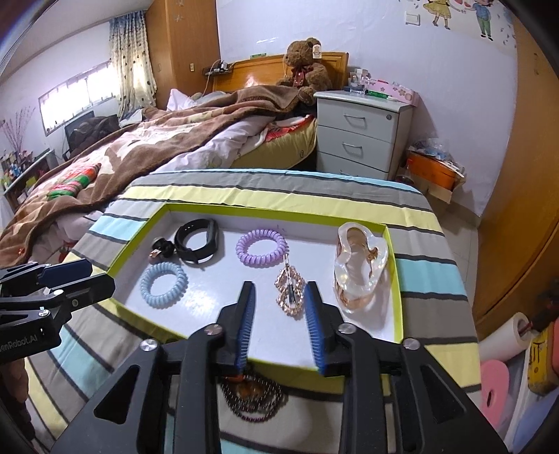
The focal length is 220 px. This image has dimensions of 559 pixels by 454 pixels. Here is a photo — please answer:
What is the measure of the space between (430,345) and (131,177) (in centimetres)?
75.2

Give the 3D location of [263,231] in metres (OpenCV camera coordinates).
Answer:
(-0.017, -0.004, 0.245)

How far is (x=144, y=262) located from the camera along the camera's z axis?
225 millimetres

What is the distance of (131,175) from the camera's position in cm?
53.7

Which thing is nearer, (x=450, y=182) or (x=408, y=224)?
(x=408, y=224)

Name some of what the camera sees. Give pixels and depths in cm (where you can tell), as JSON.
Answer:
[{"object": "black band", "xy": [197, 241]}, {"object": "shallow green-rimmed tray", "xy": [393, 279], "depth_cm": 16.4}, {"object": "purple coil tie", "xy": [261, 247]}, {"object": "dark bead bracelet", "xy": [253, 395]}, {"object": "small charm", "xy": [161, 250], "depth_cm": 22.1}, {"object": "paper roll", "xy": [503, 339]}]

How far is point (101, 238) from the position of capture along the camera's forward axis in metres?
0.270

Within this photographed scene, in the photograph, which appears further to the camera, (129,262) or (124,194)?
(124,194)

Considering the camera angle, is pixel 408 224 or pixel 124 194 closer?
pixel 408 224

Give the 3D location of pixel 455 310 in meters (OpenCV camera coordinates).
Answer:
(0.183, 0.078, 0.156)

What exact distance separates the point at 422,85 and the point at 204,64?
1.966 m

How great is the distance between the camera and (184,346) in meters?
0.067

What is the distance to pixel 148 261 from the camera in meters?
0.217

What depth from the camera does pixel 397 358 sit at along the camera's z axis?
0.191ft

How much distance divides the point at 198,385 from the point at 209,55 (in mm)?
2506

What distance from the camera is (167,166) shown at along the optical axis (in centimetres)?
57.1

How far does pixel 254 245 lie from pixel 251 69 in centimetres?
184.8

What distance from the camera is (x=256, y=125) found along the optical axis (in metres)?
0.835
